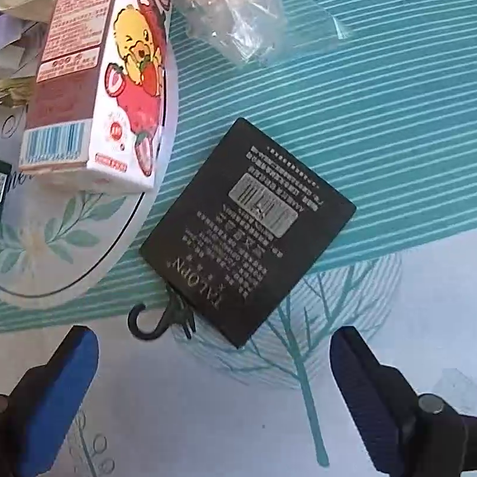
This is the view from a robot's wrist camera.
What's the actual width across the black card?
Answer:
That'd be about 61 millimeters.
Which would the camera see as farther away: the black card or the milk carton?
Answer:
The black card is more distant.
what is distance of the small black hook to the camera
Answer:
159 millimeters.
